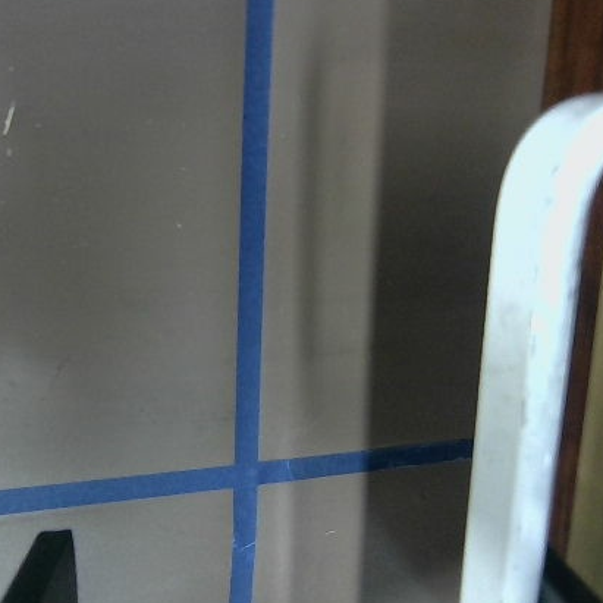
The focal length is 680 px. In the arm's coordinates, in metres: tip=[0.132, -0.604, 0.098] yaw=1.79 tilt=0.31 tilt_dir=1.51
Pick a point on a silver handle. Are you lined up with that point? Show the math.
Silver handle: at (527, 354)
Spot straight below the gripper: (177, 400)
Error right in the picture ≈ 0.046 m
Error up in the picture ≈ 0.047 m
Picture right, in the arm's axes = (cos(yaw), sin(yaw)) = (cos(1.79), sin(1.79)) = (-0.217, 0.976)
Picture up, in the arm's axes = (-sin(yaw), cos(yaw)) = (-0.976, -0.217)
Move = error right × picture right + error up × picture up = 0.046 × (-0.217, 0.976) + 0.047 × (-0.976, -0.217) = (-0.056, 0.035) m
Target = tip + move = (0.132, -0.604) + (-0.056, 0.035) = (0.076, -0.569) m
Distance to move = √((-0.056)² + 0.035²) = 0.066 m
Lined up (within 0.02 m)? 0.066 ≥ 0.02, so no
